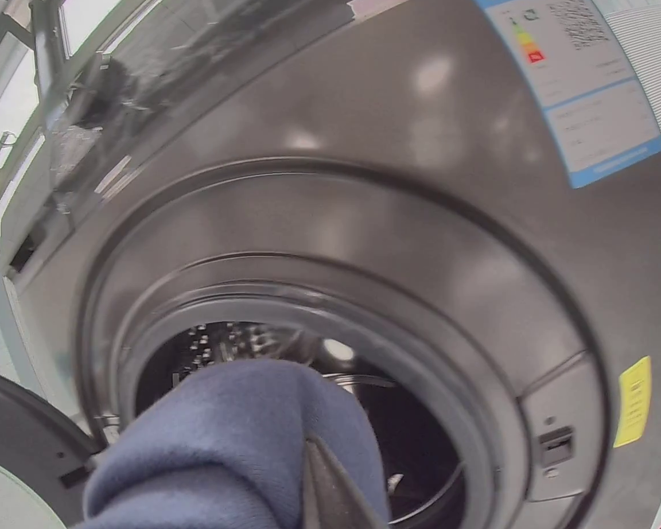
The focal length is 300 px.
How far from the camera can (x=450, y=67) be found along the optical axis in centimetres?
12.3

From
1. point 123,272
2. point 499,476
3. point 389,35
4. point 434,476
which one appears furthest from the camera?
point 434,476

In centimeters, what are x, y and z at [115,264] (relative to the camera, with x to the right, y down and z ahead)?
(-16.8, -0.1, 19.6)

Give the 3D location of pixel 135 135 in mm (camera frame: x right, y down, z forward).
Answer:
(-126, -89, 162)

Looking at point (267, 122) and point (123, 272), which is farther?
point (123, 272)

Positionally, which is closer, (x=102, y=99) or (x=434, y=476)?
(x=102, y=99)

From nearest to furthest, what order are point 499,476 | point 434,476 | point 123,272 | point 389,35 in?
1. point 389,35
2. point 499,476
3. point 123,272
4. point 434,476

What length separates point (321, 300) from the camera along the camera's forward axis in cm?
16.0

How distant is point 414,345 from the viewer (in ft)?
0.501

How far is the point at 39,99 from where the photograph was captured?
1.002m

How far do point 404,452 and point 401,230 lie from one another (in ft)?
0.985

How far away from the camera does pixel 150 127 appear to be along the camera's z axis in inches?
6.25

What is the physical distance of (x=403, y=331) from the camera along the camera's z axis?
154 mm

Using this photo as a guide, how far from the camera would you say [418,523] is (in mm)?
233

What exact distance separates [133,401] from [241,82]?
0.267 metres

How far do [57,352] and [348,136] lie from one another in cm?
37.6

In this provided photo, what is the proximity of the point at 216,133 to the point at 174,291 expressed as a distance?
4.36 inches

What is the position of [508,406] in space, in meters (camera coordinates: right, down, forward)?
(0.101, 0.076, 0.146)

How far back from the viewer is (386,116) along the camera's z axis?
13.4 cm

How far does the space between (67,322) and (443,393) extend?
1.099 feet

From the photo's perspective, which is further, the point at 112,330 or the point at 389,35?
the point at 112,330

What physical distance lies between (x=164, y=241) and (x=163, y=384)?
0.163 m

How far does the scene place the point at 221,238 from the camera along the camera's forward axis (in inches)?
6.77
